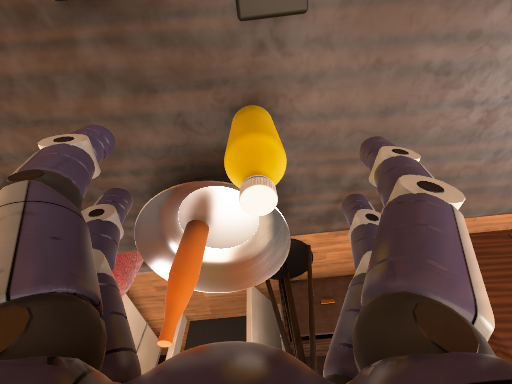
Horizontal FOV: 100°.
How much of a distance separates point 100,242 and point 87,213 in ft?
0.127

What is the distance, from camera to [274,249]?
1.595 ft

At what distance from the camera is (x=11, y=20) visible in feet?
0.991

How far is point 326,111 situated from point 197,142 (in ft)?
0.789

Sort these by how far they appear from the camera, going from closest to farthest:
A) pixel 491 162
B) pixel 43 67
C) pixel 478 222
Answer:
pixel 43 67 < pixel 491 162 < pixel 478 222

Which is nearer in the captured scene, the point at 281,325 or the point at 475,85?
the point at 475,85

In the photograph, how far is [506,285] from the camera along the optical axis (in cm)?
120.2

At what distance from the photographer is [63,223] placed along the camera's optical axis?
76 mm

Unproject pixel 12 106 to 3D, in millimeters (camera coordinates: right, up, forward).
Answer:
(-406, 142, 360)

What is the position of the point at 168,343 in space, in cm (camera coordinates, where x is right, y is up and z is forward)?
(-12.3, -21.3, 30.3)

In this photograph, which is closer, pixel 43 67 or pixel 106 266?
pixel 106 266

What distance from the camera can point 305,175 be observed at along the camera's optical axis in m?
0.450

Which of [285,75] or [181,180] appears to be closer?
[285,75]

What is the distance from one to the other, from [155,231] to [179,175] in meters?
0.132

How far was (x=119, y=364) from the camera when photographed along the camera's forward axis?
0.295 ft

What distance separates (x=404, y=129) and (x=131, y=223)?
1.985 ft

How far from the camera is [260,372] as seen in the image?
0.118ft

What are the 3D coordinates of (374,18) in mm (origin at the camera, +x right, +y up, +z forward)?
(173, 253, 316)

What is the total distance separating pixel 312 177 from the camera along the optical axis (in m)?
0.453

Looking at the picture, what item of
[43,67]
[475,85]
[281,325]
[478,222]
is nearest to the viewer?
[43,67]

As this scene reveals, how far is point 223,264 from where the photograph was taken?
541mm

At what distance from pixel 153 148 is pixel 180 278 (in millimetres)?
241

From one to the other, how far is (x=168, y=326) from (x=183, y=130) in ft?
1.038
